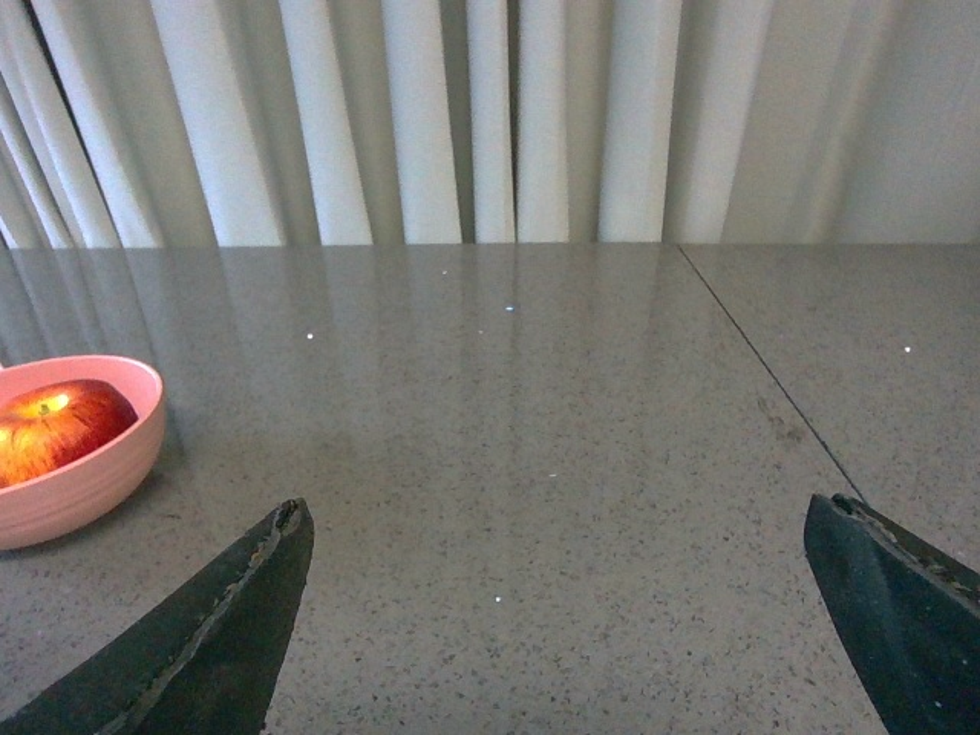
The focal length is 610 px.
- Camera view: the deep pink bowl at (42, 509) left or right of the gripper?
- Left.
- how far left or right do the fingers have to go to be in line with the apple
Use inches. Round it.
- My estimate is 9 inches left.
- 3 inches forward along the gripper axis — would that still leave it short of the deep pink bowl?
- Yes.
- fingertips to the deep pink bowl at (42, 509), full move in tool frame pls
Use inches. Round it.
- The gripper should go 9 inches left, 5 inches down and 6 inches forward.
